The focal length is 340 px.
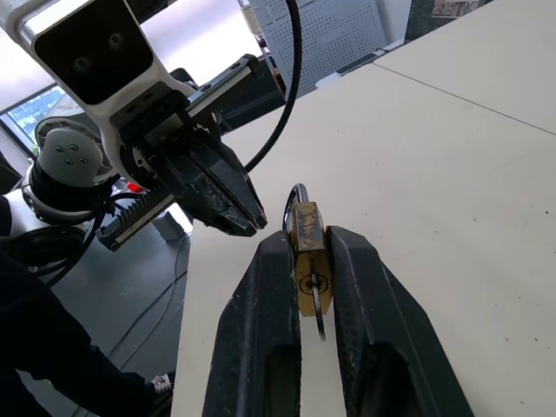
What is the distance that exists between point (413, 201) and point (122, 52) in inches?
10.63

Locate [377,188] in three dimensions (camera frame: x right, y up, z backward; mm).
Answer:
(109, 23, -360)

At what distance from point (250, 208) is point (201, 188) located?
1.13 inches

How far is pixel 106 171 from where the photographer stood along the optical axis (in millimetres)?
273

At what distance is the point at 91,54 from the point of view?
13.7 centimetres

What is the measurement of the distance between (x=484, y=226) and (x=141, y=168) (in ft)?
0.826

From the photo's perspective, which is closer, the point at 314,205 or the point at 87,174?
the point at 314,205

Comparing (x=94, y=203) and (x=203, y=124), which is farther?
(x=94, y=203)

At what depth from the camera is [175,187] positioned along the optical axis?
0.154m

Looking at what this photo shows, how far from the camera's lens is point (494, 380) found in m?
0.183

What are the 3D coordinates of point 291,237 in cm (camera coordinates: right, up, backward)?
(0.5, -0.8, -9.7)

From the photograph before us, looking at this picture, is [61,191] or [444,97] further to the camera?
[444,97]

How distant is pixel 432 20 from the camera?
1.051 m

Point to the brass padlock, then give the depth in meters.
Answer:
(308, 253), 0.088 meters

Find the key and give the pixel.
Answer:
(319, 314)

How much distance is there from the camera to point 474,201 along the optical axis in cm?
28.9

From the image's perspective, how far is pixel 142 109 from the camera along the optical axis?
0.551 ft

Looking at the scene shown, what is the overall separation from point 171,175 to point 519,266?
0.755 ft

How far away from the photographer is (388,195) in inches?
13.48
